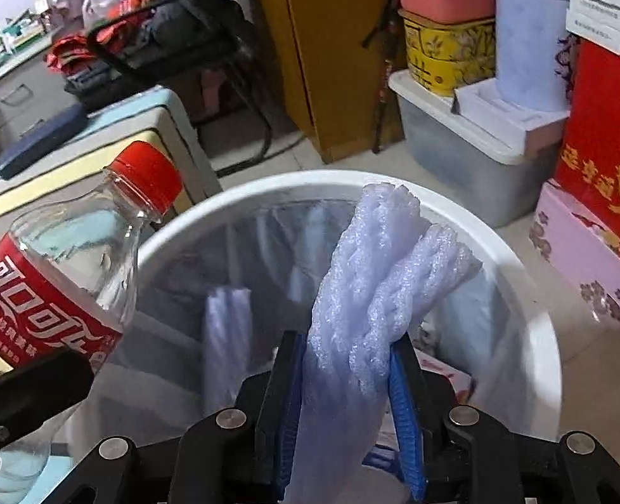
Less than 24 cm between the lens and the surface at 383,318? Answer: yes
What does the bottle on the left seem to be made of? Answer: Clear plastic
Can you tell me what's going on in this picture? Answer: A gripper holds a piece of pale foam netting over a lined white bin, with a red-capped bottle at the left and boxes and containers on the floor behind.
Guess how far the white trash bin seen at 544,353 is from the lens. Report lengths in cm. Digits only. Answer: 13.5
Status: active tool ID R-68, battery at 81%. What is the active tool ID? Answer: R-68
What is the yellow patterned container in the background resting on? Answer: A lidded plastic storage bin
